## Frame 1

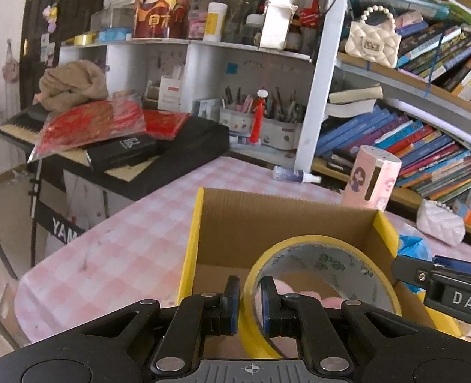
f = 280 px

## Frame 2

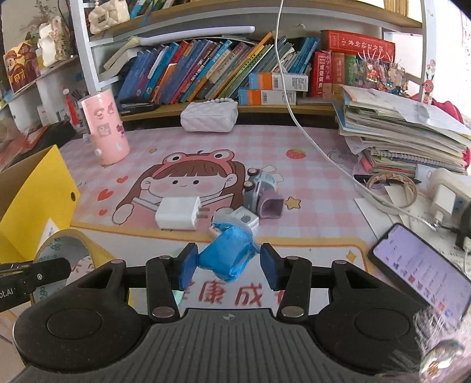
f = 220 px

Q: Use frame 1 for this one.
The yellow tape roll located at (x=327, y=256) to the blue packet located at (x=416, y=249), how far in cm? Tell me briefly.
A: About 9.1 cm.
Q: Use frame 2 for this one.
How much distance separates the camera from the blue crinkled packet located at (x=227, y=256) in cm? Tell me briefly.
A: 13.0 cm or so.
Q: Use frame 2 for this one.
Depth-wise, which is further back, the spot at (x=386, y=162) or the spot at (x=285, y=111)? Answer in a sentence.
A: That would be the spot at (x=285, y=111).
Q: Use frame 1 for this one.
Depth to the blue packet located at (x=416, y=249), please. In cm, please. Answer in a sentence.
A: The depth is 17.7 cm.
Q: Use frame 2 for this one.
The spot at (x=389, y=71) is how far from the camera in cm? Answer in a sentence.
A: The depth is 37.6 cm.
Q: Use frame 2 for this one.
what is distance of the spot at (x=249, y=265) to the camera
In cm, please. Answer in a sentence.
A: It's roughly 22.7 cm from the lens.
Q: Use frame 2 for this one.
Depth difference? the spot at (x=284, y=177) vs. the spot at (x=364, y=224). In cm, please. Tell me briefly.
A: by 9.4 cm
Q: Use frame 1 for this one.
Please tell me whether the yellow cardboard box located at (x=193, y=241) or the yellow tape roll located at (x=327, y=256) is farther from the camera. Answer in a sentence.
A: The yellow cardboard box sits farther back.
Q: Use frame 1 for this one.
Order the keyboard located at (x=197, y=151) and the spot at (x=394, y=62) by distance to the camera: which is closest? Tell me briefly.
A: Going with the spot at (x=394, y=62).
